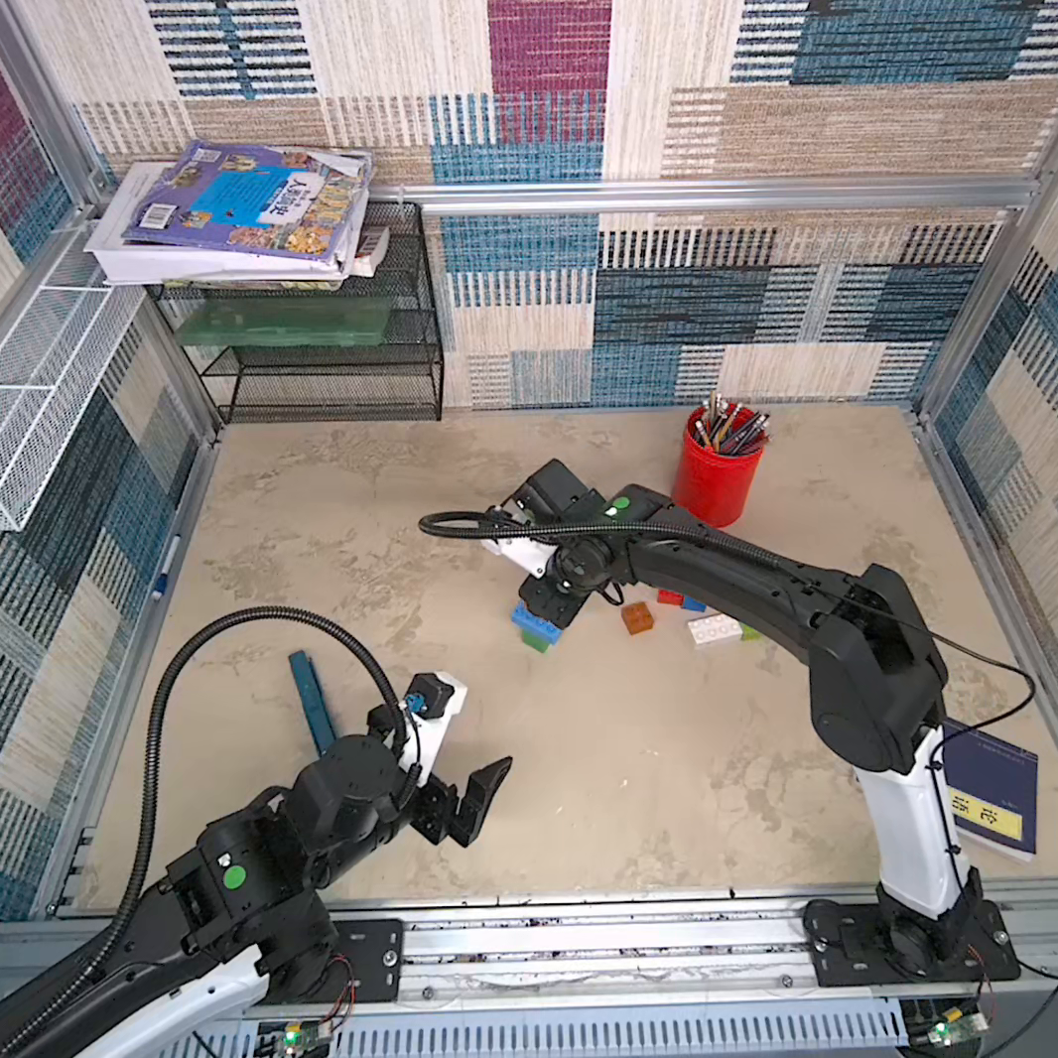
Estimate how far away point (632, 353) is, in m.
1.192
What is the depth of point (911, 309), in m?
1.141
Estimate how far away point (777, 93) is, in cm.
88.3
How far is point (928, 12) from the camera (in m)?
0.817
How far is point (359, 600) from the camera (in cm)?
101.6
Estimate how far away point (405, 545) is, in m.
1.075
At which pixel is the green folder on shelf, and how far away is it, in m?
(197, 321), 1.009 m
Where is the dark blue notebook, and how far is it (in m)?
(991, 788), 0.847 m
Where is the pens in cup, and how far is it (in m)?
(730, 428), 1.038 m
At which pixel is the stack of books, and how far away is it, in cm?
(217, 215), 80.8 cm
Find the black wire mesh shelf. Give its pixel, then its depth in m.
(359, 344), 0.961 m
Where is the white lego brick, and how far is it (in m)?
(714, 628), 0.962 m
